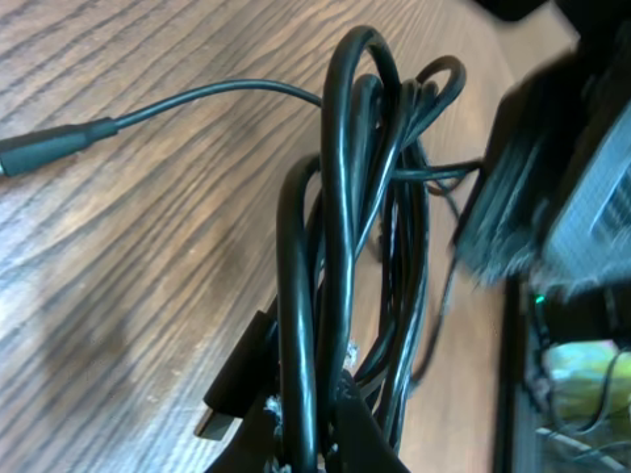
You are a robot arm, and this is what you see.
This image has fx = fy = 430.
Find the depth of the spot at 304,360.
~7.0 centimetres.

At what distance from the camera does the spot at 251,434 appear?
~6.3 centimetres.

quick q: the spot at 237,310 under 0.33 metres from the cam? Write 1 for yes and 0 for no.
1

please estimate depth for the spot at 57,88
~15.2 centimetres.

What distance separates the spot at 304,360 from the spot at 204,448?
~12.1 centimetres.

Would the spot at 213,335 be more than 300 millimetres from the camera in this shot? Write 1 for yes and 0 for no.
0

